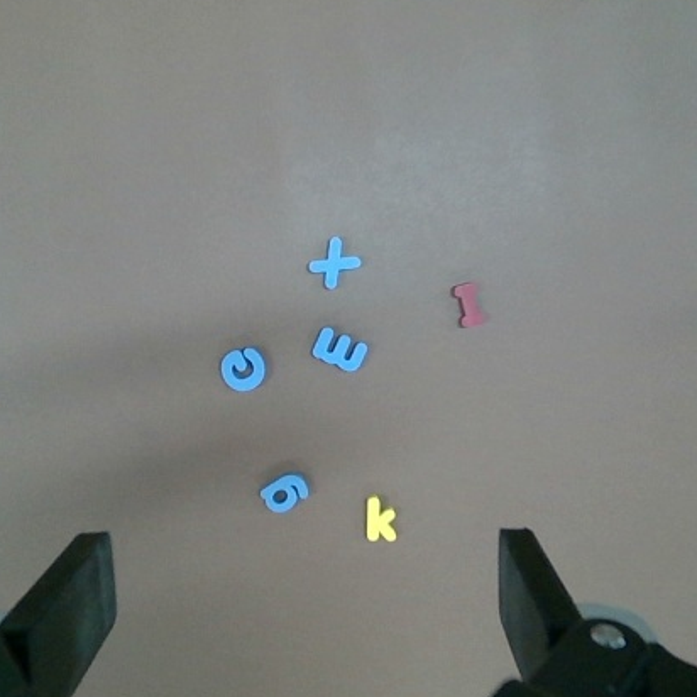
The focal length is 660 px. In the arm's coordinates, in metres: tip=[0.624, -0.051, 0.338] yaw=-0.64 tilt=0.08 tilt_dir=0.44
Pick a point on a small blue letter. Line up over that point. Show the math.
Small blue letter: at (242, 366)
Where the gripper would land: (316, 361)
Offset right in the picture ~ -0.055 m
Offset up in the picture ~ -0.002 m
Picture right, in the arm's axes = (cos(yaw), sin(yaw)) = (cos(-0.64), sin(-0.64)) = (0.802, -0.597)
Picture up, in the arm's axes = (-sin(yaw), cos(yaw)) = (0.597, 0.802)
Move = offset right * picture right + offset up * picture up = -0.055 * (0.802, -0.597) + (-0.002) * (0.597, 0.802) = (-0.045, 0.031) m
New position = tip + move = (0.624, -0.051) + (-0.045, 0.031) = (0.579, -0.020) m
Length of the move = sqrt((-0.045)**2 + 0.031**2) = 0.055 m
Lined up to begin with (within 0.02 m)? 0.055 >= 0.02, so no
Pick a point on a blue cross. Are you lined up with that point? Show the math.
Blue cross: at (334, 264)
Where the gripper would land: (316, 361)
Offset right in the picture ~ 0.014 m
Offset up in the picture ~ 0.072 m
Picture right, in the arm's axes = (cos(yaw), sin(yaw)) = (cos(-0.64), sin(-0.64)) = (0.802, -0.597)
Picture up, in the arm's axes = (-sin(yaw), cos(yaw)) = (0.597, 0.802)
Move = offset right * picture right + offset up * picture up = 0.014 * (0.802, -0.597) + 0.072 * (0.597, 0.802) = (0.054, 0.049) m
New position = tip + move = (0.624, -0.051) + (0.054, 0.049) = (0.678, -0.002) m
Length of the move = sqrt(0.054**2 + 0.049**2) = 0.073 m
Lined up (within 0.02 m)? 0.073 >= 0.02, so no
